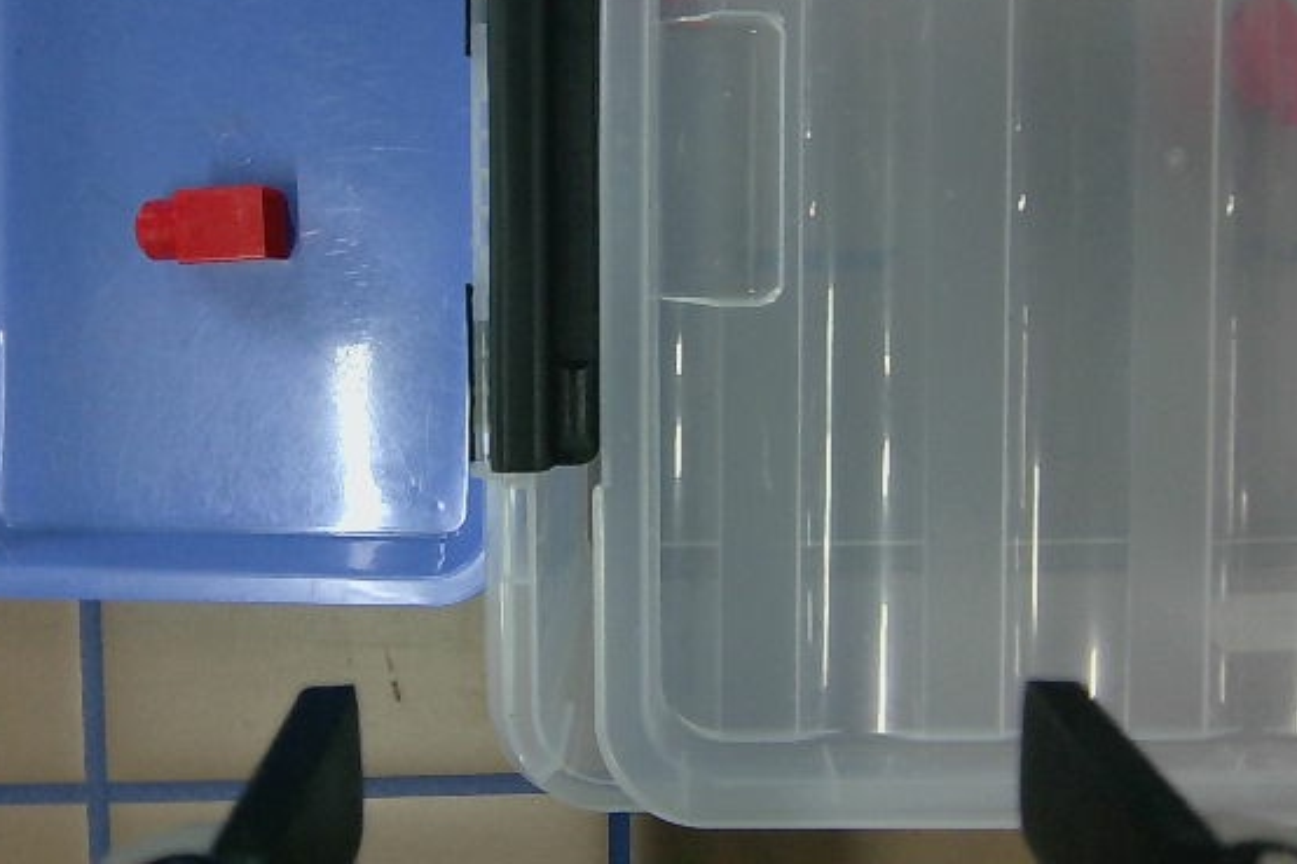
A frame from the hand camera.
Q: Find the true width of the red block.
A) 0.03 m B) 0.02 m
A: A
Q: What is the real-world size of the red block at its longest?
A) 0.06 m B) 0.12 m C) 0.03 m
A: A
Q: Compute the depth of the red block in camera coordinates.
A) 1.40 m B) 0.46 m C) 0.26 m D) 0.80 m
A: B
